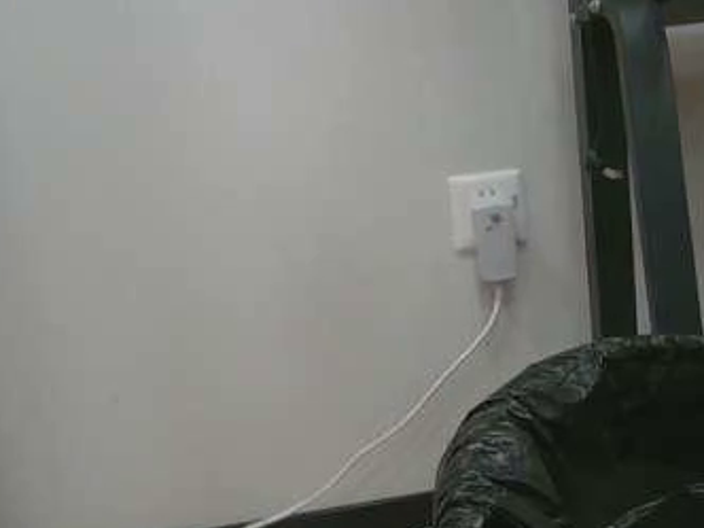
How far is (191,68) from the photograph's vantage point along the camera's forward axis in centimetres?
93.0

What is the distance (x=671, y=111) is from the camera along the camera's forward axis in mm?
705

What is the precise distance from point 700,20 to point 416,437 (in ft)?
1.827

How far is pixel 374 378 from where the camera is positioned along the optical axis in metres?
0.986

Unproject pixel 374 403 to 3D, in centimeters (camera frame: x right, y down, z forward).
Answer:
(2.7, 16.9, 99.0)

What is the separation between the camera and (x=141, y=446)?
982 millimetres

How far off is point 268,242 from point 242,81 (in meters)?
0.175

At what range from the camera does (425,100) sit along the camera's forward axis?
3.110ft

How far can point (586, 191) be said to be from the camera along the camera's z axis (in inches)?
33.95

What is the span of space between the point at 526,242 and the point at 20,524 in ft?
2.256

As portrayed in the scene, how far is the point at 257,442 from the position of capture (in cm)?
98.9

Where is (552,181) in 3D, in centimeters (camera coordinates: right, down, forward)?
(23.3, -9.4, 96.8)

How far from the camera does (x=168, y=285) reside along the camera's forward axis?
3.147ft

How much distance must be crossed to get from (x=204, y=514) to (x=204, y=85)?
0.497m

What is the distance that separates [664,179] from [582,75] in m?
0.177

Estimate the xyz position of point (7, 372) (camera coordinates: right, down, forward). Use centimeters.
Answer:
(-38.9, 12.5, 96.1)

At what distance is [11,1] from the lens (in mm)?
910

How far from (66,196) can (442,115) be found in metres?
0.420
